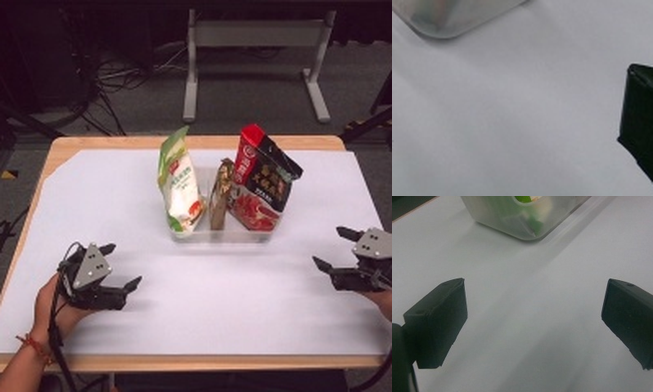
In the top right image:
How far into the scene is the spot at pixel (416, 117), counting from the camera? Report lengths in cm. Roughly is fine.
I'd say 19 cm.
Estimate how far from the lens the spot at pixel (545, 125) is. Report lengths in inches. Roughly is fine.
That's 9 in.
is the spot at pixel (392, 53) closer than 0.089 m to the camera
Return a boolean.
False
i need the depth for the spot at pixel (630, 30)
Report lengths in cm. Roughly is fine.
31 cm from the camera.
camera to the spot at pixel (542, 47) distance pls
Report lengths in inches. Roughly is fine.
Roughly 10 in.
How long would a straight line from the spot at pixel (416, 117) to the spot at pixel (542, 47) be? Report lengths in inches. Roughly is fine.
About 4 in.
